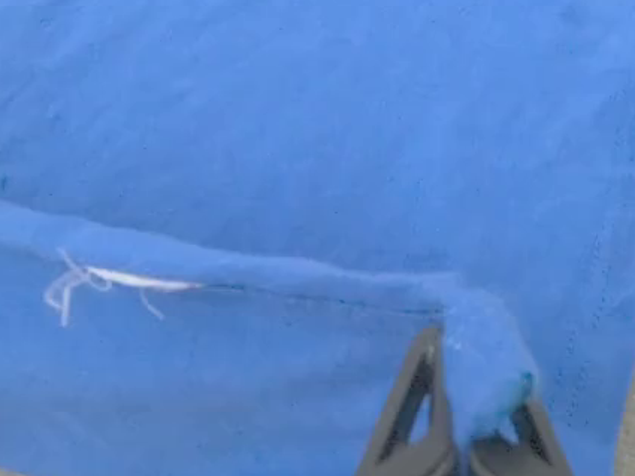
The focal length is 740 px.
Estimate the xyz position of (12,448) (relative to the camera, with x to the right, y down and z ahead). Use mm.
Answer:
(-81, 57, 217)

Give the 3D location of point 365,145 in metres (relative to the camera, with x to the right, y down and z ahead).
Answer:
(0.015, -0.029, 0.231)

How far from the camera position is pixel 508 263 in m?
0.20

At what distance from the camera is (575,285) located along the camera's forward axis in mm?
190

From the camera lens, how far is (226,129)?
24.8cm

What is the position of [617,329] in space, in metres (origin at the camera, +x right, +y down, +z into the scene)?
(0.078, 0.024, 0.183)

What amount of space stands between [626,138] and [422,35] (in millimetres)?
78

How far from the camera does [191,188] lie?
24.0cm

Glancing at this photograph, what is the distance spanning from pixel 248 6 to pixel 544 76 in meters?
0.11

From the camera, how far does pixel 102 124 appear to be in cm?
26.3

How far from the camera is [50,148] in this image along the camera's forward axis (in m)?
0.27

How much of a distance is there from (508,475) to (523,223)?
0.14 m

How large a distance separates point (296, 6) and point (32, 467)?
0.17 meters

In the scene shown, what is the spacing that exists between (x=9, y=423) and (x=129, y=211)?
0.07 m

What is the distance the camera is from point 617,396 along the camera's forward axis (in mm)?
175

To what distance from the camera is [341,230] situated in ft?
0.72

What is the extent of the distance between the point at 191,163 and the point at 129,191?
0.069 ft

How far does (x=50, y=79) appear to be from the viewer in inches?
10.97
